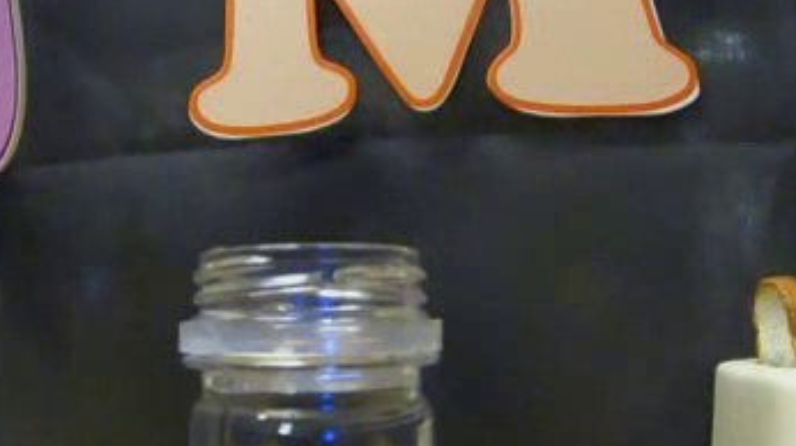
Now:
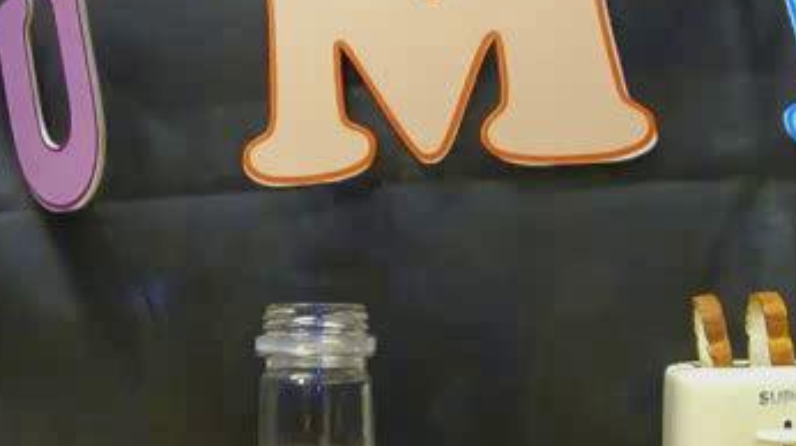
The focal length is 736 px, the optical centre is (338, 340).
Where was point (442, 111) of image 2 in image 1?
[440, 49]
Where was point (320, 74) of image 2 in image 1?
[290, 4]
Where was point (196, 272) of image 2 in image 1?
[135, 247]
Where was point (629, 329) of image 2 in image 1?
[663, 318]
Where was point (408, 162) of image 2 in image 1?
[396, 109]
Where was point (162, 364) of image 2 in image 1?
[94, 360]
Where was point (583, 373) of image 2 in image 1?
[608, 369]
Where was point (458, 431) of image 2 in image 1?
[458, 441]
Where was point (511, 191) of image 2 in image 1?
[523, 149]
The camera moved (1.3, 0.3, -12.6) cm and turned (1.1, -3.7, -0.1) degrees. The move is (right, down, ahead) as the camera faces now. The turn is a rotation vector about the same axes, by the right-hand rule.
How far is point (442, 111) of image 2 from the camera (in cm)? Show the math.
Match in image 1: (440, 49)
Lens distortion: too large to triangulate
Depth by eye ≈ 62.1 cm
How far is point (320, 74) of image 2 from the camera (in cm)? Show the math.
Match in image 1: (290, 4)
Lens distortion: too large to triangulate
Depth by eye ≈ 65.3 cm
